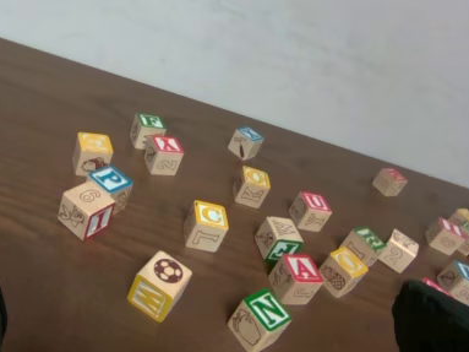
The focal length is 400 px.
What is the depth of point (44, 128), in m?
0.42
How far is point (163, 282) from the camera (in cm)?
26.9
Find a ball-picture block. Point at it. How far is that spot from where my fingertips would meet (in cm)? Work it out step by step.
Where the fingertips would meet: pixel (192, 303), depth ≈ 9.5 cm
Ball-picture block: pixel (158, 285), depth ≈ 26.6 cm
Forward = object depth - fingertip depth = 26.6 - 9.5 = 17.1 cm
Right of the fingertips ≈ -2.4 cm
Down from the fingertips ≈ 4.8 cm
Total distance = √(forward² + right² + down²) = √(17.1² + (-2.4)² + 4.8²) = 17.9 cm
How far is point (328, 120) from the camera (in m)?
0.66
